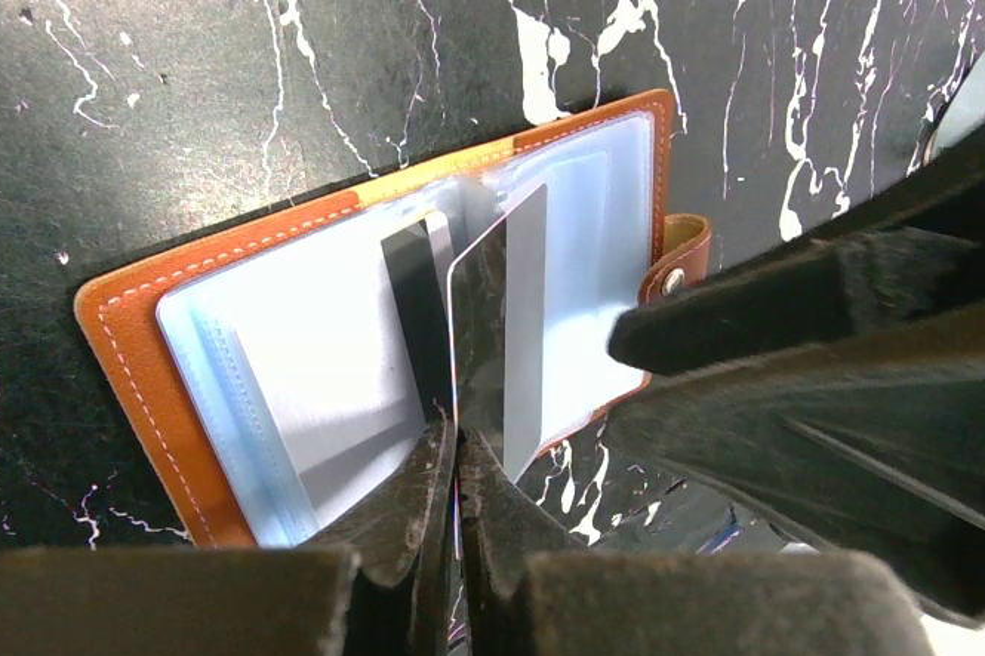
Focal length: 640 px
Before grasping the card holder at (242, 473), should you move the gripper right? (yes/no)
No.
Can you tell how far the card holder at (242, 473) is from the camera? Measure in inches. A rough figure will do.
Approx. 5 inches.
